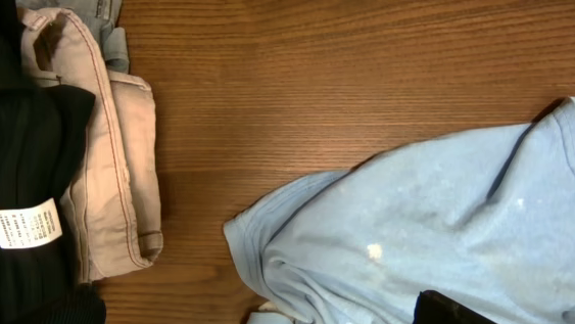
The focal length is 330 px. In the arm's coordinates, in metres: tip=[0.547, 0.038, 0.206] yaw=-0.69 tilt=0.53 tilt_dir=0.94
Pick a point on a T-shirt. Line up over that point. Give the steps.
T-shirt: pixel (451, 219)
Spot straight below the gripper: (264, 239)
Gap right in the picture ~ 0.168 m
Gap up in the picture ~ 0.019 m
Picture right, in the arm's axes = (cos(yaw), sin(yaw)) = (cos(-0.69), sin(-0.69)) = (0.771, -0.637)
Picture up, in the arm's axes = (-sin(yaw), cos(yaw)) = (0.637, 0.771)
Move = gap right * picture right + gap up * picture up = 0.168 * (0.771, -0.637) + 0.019 * (0.637, 0.771) = (0.142, -0.092) m
New position = tip + move = (0.547, 0.038) + (0.142, -0.092) = (0.689, -0.054) m
Length of the move = sqrt(0.142**2 + (-0.092)**2) = 0.169 m
Lined up to begin with (within 0.02 m)? 0.169 >= 0.02, so no
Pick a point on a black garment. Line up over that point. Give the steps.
Black garment: pixel (8, 124)
Spot straight below the gripper: (264, 239)
Gap right in the picture ~ -0.140 m
Gap up in the picture ~ 0.074 m
Picture right, in the arm's axes = (cos(yaw), sin(yaw)) = (cos(-0.69), sin(-0.69)) = (0.771, -0.637)
Picture up, in the arm's axes = (-sin(yaw), cos(yaw)) = (0.637, 0.771)
Move = gap right * picture right + gap up * picture up = -0.140 * (0.771, -0.637) + 0.074 * (0.637, 0.771) = (-0.061, 0.146) m
New position = tip + move = (0.547, 0.038) + (-0.061, 0.146) = (0.486, 0.184) m
Length of the move = sqrt((-0.061)**2 + 0.146**2) = 0.158 m
Lined up to begin with (within 0.02 m)? 0.158 >= 0.02, so no
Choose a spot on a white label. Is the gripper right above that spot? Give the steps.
White label: pixel (27, 228)
Spot straight below the gripper: (264, 239)
Gap right in the picture ~ -0.133 m
Gap up in the picture ~ 0.016 m
Picture right, in the arm's axes = (cos(yaw), sin(yaw)) = (cos(-0.69), sin(-0.69)) = (0.771, -0.637)
Picture up, in the arm's axes = (-sin(yaw), cos(yaw)) = (0.637, 0.771)
Move = gap right * picture right + gap up * picture up = -0.133 * (0.771, -0.637) + 0.016 * (0.637, 0.771) = (-0.092, 0.097) m
New position = tip + move = (0.547, 0.038) + (-0.092, 0.097) = (0.455, 0.135) m
Length of the move = sqrt((-0.092)**2 + 0.097**2) = 0.134 m
Lined up (within 0.02 m)? 0.134 >= 0.02, so no
